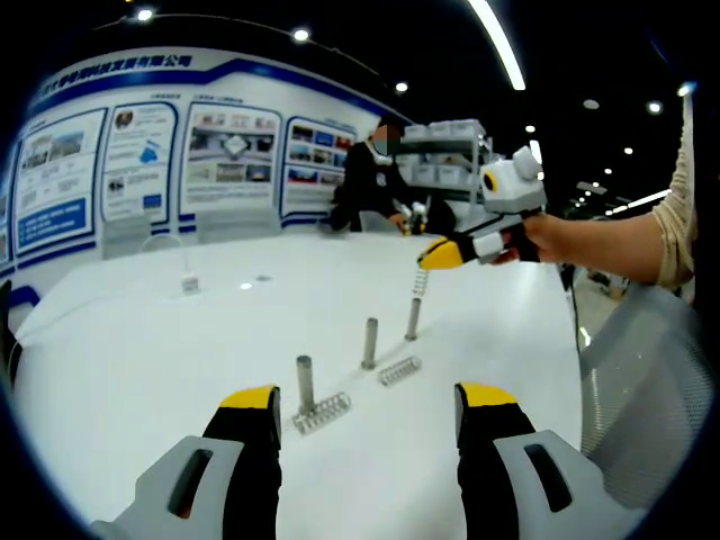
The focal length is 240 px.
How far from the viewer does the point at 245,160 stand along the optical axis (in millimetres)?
1836

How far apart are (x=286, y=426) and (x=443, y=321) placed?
297 mm

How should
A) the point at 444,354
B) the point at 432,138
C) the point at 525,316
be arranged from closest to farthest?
the point at 444,354 → the point at 525,316 → the point at 432,138

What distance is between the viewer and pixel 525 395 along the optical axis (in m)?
0.196

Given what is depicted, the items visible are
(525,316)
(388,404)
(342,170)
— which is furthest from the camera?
(342,170)

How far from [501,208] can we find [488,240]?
61 mm

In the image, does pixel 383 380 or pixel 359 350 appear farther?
pixel 359 350

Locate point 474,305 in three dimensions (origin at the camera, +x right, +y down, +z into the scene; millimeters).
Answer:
(228, 61, 451)

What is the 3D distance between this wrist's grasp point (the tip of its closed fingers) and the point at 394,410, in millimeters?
103

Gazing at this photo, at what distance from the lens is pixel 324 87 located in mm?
2095

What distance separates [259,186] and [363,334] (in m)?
2.191

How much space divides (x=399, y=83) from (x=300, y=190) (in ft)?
6.619

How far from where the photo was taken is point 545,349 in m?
0.283

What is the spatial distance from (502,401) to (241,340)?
290 millimetres

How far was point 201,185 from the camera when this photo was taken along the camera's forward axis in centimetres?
161.3

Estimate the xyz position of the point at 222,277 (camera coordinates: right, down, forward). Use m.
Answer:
(-0.327, 0.003, 0.484)

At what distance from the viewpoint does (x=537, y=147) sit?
305.5 centimetres

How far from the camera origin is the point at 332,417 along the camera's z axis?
178 mm

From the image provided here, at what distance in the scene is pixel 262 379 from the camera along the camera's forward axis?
211mm

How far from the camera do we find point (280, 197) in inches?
87.58

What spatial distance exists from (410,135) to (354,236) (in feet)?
6.794

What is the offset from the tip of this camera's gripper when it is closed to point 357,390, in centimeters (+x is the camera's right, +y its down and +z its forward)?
(-0.9, 5.4, 9.9)

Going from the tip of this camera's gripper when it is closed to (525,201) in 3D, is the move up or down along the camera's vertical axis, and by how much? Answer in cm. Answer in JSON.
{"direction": "up", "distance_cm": 14.3}

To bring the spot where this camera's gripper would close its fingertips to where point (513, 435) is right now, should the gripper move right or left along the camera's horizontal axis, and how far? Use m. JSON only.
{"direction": "right", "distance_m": 0.049}

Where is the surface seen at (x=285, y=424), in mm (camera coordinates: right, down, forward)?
(-65, 123, 163)

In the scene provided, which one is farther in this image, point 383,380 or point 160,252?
point 160,252

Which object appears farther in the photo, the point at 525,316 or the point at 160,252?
the point at 160,252
